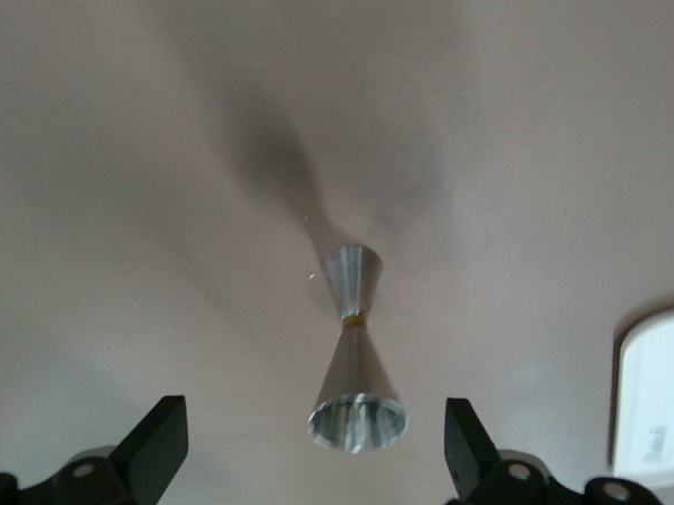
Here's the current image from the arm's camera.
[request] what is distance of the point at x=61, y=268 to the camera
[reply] 29.7 centimeters
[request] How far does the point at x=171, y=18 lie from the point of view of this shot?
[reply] 20.2 centimeters
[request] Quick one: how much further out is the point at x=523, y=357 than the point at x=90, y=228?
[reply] 8.6 centimeters
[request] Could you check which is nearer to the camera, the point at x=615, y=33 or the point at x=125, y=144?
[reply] the point at x=615, y=33
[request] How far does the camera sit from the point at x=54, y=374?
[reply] 37.2 centimeters
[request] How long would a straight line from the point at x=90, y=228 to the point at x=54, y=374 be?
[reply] 17.4 centimeters
